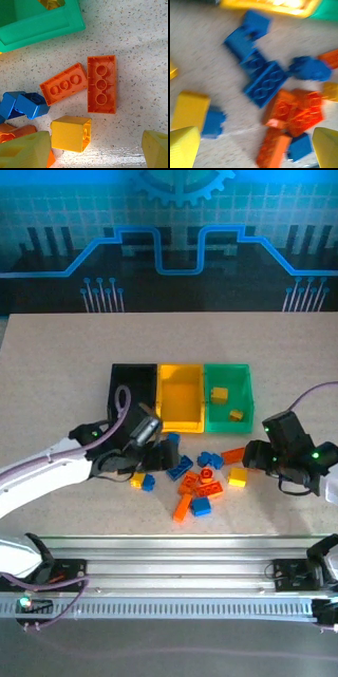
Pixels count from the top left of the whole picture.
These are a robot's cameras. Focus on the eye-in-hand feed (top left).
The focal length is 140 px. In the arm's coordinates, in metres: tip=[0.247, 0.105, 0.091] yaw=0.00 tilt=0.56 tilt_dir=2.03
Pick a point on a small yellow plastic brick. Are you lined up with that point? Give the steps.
Small yellow plastic brick: pixel (70, 133)
Spot straight below the gripper: (113, 116)
Error right in the picture ≈ -0.043 m
Error up in the picture ≈ -0.016 m
Picture right, in the arm's axes = (cos(yaw), sin(yaw)) = (cos(0.00), sin(0.00)) = (1.000, 0.000)
Picture up, in the arm's axes = (-sin(yaw), cos(yaw)) = (0.000, 1.000)
Move = error right × picture right + error up × picture up = -0.043 × (1.000, 0.000) + (-0.016) × (0.000, 1.000) = (-0.043, -0.016) m
Target = tip + move = (0.247, 0.105) + (-0.043, -0.016) = (0.204, 0.089) m
Length of the move = √((-0.043)² + (-0.016)²) = 0.046 m
Lined up (within 0.02 m)? 0.046 ≥ 0.02, so no
